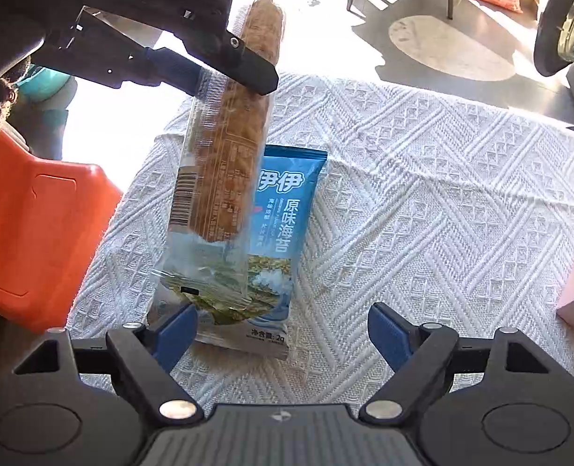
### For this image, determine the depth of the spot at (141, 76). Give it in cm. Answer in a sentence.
The depth of the spot at (141, 76) is 16.7 centimetres.

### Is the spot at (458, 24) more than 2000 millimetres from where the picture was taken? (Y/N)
N.

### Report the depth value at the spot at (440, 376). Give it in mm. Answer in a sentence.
In this image, the depth of the spot at (440, 376) is roughly 70 millimetres.

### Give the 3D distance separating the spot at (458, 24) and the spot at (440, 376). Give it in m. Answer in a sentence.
Measured point to point, the spot at (458, 24) and the spot at (440, 376) are 1.618 metres apart.

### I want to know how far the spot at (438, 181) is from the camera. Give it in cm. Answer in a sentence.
From the viewpoint of this photo, the spot at (438, 181) is 23.3 centimetres away.

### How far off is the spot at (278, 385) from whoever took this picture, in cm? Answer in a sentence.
The spot at (278, 385) sits 18.4 centimetres from the camera.

